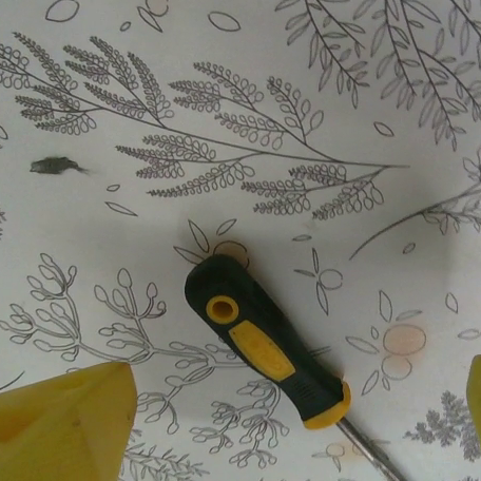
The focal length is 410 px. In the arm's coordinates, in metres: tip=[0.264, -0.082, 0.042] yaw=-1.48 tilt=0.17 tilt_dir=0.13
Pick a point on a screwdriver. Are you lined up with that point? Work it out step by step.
Screwdriver: at (228, 299)
Where the gripper would land: (301, 320)
Offset right in the picture ≈ -0.019 m
Offset up in the picture ≈ 0.013 m
Picture right, in the arm's axes = (cos(yaw), sin(yaw)) = (cos(-1.48), sin(-1.48)) = (0.091, -0.996)
Picture up, in the arm's axes = (-sin(yaw), cos(yaw)) = (0.996, 0.091)
Move = offset right · picture right + offset up · picture up = -0.019 · (0.091, -0.996) + 0.013 · (0.996, 0.091) = (0.011, 0.020) m
Goal = tip + move = (0.264, -0.082) + (0.011, 0.020) = (0.275, -0.062) m
Distance to move = √(0.011² + 0.020²) = 0.023 m
Lined up (within 0.02 m)? 0.023 ≥ 0.02, so no
